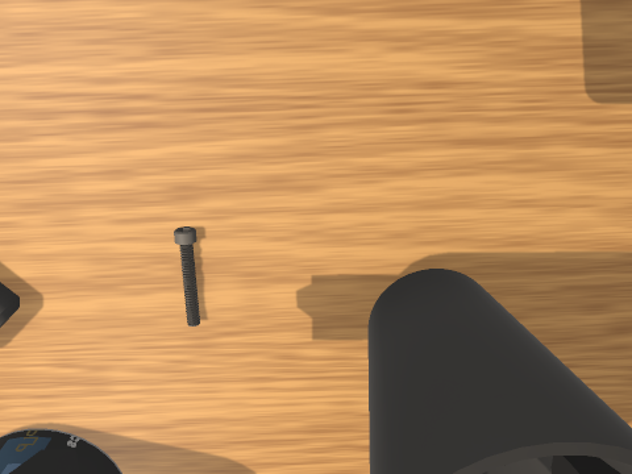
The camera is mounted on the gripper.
Query: For this image, determine the depth of the bolt at (x=188, y=271). Round it.
Result: 20 centimetres
Query: Determine the distance from the cup at (x=479, y=390) to the bolt at (x=188, y=271). Round it.
Result: 11 centimetres
Query: Let me know the depth of the point at (x=630, y=191). Round it.
Result: 20 centimetres
Query: Tell me whether the point at (x=602, y=192) is closer to the camera than the cup at (x=479, y=390). Reply YES or NO.
Result: NO
Query: Quick one: depth of the point at (x=336, y=448)? Round it.
Result: 23 centimetres
Query: Determine whether the point at (x=188, y=63) is located at a distance greater than 30 centimetres from the camera. Reply YES or NO.
Result: NO
